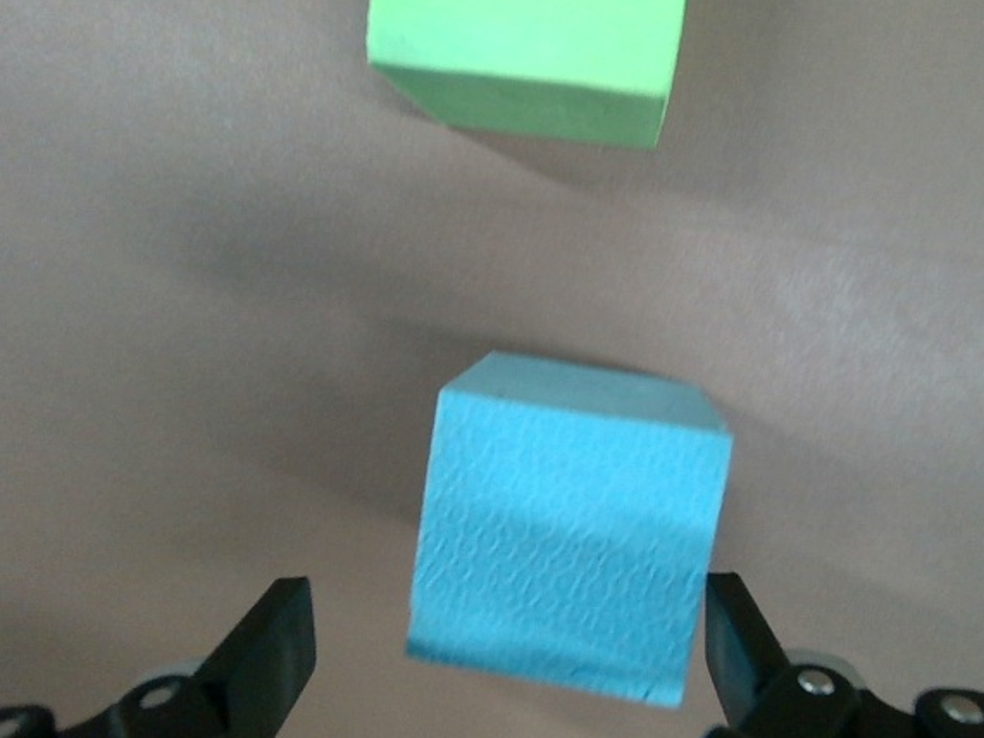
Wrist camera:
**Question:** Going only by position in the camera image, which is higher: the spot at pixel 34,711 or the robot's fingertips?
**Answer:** The robot's fingertips

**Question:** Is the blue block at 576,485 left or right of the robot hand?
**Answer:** Right

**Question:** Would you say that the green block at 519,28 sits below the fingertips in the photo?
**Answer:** No

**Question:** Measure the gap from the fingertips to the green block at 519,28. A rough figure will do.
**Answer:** 12 cm

